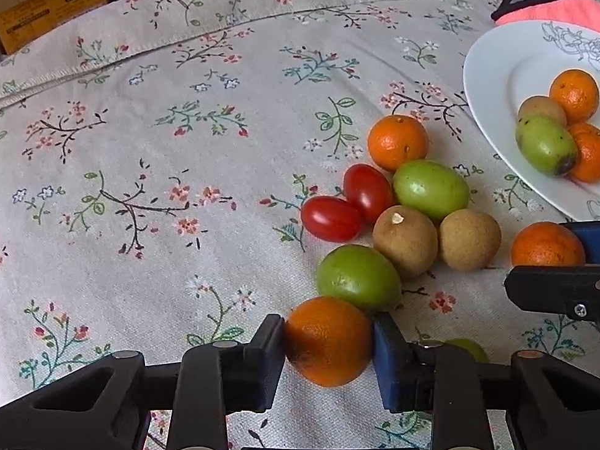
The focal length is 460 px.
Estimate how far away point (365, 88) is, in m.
0.270
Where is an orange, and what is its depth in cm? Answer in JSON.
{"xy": [326, 334], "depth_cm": 13.9}
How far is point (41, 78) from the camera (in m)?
0.256
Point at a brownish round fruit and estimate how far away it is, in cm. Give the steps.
Pixel: (469, 234)
Edge pixels: (470, 209), (470, 270)
Size in the image = 270 − 209 = 61 px
Actual size ≈ 2.6 cm
Depth = focal length × actual size / size in the image = 460 × 2.6 / 61 = 19.6 cm
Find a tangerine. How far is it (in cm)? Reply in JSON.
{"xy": [575, 90], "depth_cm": 23.8}
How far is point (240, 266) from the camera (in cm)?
19.7
